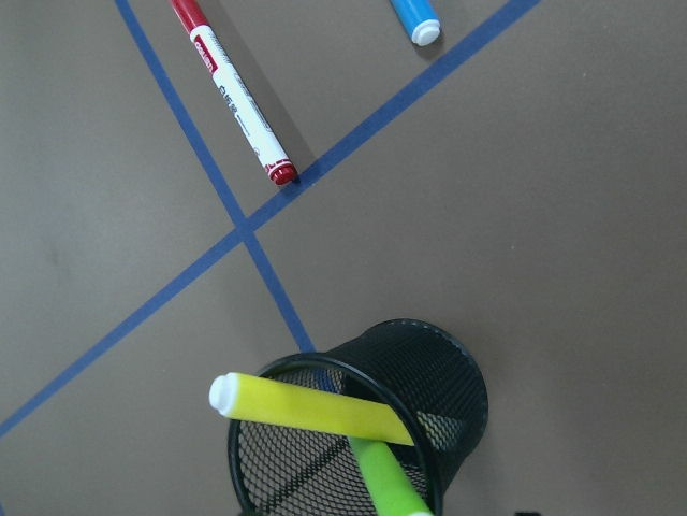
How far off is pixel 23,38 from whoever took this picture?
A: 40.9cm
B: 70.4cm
A
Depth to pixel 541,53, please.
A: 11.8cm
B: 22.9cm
B
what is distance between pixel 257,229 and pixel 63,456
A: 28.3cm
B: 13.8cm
A
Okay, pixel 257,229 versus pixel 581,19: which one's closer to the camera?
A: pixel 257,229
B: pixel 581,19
B
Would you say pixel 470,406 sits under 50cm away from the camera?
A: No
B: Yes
B
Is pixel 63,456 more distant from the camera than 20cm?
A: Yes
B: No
A
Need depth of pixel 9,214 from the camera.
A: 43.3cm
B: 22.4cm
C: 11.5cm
A
